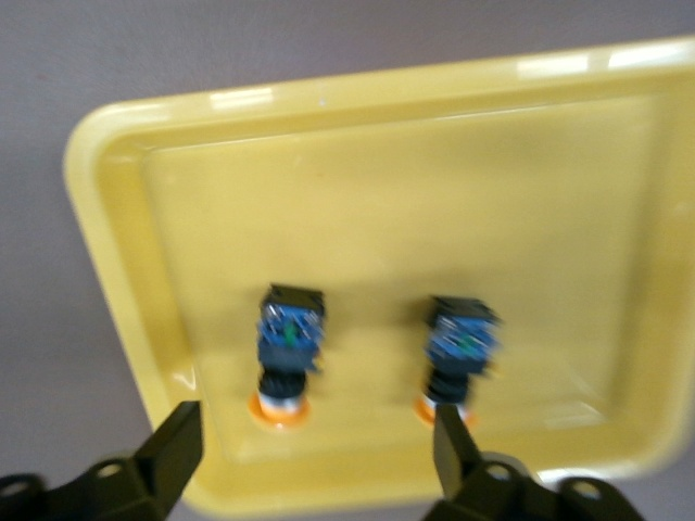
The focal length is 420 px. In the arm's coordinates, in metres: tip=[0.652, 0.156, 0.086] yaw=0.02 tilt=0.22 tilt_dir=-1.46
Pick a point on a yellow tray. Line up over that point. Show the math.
Yellow tray: pixel (525, 183)
Where the gripper would land: (326, 333)
Error right in the image ≈ 0.112 m
Error up in the image ≈ 0.073 m
Image right, in the arm's axes = (cos(yaw), sin(yaw)) = (cos(0.02), sin(0.02)) = (1.000, 0.020)
Image up, in the arm's axes = (-sin(yaw), cos(yaw)) = (-0.020, 1.000)
Move = error right × image right + error up × image up = 0.112 × (1.000, 0.020) + 0.073 × (-0.020, 1.000) = (0.111, 0.075) m
Target = tip + move = (0.652, 0.156) + (0.111, 0.075) = (0.763, 0.231) m
Length of the move = √(0.111² + 0.075²) = 0.134 m
Lined up to begin with (within 0.02 m)? 0.134 ≥ 0.02, so no
